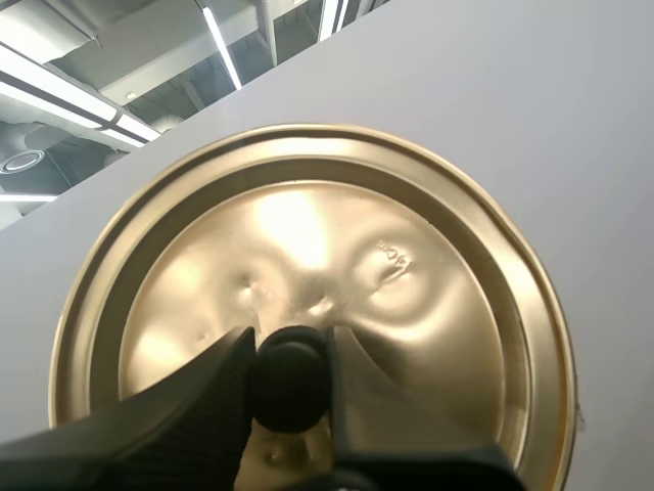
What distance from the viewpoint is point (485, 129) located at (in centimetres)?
37.8

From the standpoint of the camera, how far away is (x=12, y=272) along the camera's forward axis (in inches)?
14.48

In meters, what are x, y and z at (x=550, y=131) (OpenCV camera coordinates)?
(0.210, -0.110, 0.384)

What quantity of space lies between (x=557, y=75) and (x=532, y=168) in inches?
3.60

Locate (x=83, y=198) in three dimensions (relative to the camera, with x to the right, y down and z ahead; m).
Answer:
(-0.232, -0.042, 0.364)

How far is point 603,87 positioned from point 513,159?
114mm

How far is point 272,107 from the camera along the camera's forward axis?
363 mm

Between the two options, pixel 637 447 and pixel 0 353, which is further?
pixel 637 447

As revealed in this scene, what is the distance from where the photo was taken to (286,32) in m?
2.092

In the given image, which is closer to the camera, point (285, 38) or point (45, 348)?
point (45, 348)

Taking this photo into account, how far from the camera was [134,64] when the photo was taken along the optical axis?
1917mm

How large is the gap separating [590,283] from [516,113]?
0.631 ft

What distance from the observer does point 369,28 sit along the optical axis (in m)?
0.363

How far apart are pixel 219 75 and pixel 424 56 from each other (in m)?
2.047

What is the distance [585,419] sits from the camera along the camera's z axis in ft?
1.400

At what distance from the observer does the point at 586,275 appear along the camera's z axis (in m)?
0.407

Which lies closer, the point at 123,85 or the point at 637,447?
the point at 637,447

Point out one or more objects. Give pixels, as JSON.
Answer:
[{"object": "gold lid", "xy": [318, 286]}]
